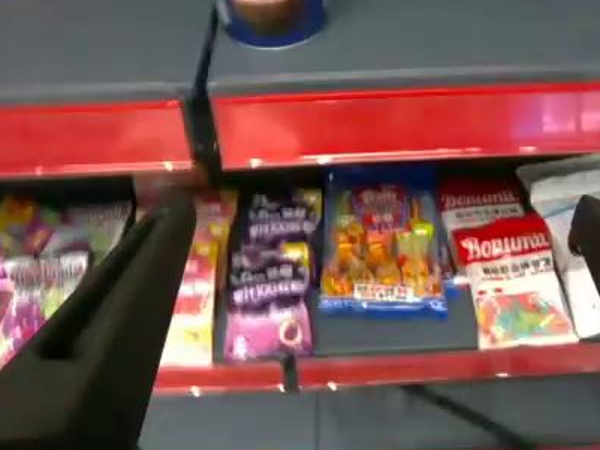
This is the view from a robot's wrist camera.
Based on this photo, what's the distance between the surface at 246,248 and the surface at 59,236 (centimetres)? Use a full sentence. In the real scene, the surface at 246,248 and the surface at 59,236 are separated by 27.1 centimetres, point to point.
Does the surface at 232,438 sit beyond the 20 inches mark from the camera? Yes.
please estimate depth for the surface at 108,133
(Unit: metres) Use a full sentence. The camera is separated from the surface at 108,133 by 0.291 metres.
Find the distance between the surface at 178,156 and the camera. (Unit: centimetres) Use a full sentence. Along the camera's viewing axis, the surface at 178,156 is 29.3 centimetres out.
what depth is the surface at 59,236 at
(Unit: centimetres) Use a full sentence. The distance from the camera to the surface at 59,236 is 73.6 centimetres.
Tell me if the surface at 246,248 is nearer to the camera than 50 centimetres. No.
